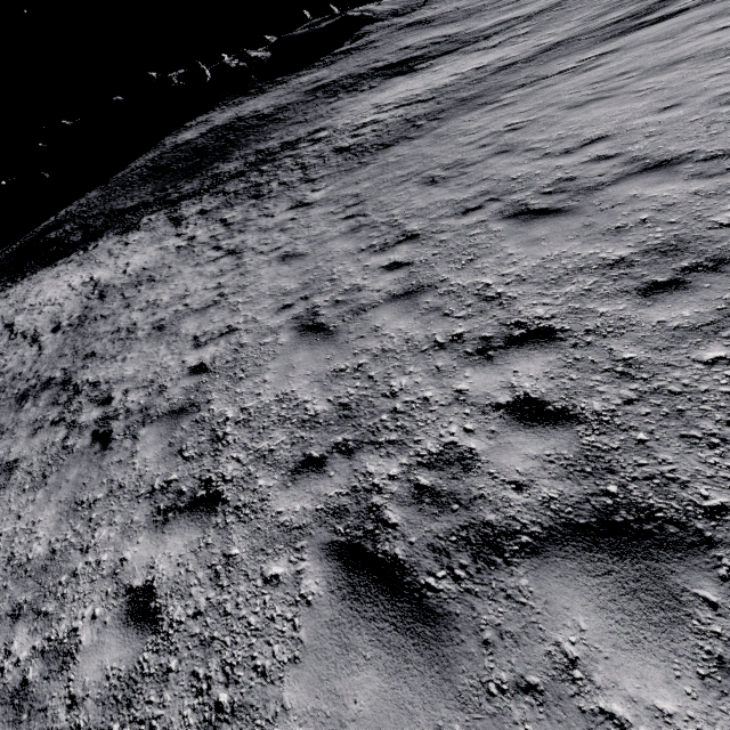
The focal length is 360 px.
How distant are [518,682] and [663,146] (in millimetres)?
7664

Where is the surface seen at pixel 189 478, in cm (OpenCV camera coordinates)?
(-220, 142, 458)

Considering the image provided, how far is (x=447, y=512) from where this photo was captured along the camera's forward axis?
296 cm

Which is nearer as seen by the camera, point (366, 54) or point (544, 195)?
point (544, 195)

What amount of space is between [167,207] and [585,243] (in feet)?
90.0

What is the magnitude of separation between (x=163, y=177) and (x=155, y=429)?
34457mm

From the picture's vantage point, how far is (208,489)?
169 inches

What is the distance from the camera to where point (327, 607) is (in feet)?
9.18

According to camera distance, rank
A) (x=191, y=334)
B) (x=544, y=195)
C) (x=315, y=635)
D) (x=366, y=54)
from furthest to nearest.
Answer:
(x=366, y=54)
(x=191, y=334)
(x=544, y=195)
(x=315, y=635)

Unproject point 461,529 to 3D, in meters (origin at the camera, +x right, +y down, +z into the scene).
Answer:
(0.74, 1.27, 2.82)

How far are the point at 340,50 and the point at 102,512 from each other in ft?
204

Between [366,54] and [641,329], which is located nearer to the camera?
[641,329]

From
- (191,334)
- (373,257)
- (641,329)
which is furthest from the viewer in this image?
(191,334)

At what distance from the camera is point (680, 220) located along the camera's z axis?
440 centimetres

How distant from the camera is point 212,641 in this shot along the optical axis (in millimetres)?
2963

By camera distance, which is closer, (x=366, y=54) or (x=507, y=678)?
(x=507, y=678)

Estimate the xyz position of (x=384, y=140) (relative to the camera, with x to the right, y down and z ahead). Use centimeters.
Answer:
(85, -950, 1548)

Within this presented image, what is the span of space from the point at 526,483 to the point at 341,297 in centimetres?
462

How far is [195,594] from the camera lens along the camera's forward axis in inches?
132

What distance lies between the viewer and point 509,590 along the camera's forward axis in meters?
2.41

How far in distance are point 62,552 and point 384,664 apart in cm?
445

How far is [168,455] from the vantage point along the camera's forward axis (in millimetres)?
5133

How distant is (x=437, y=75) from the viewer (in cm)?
2286
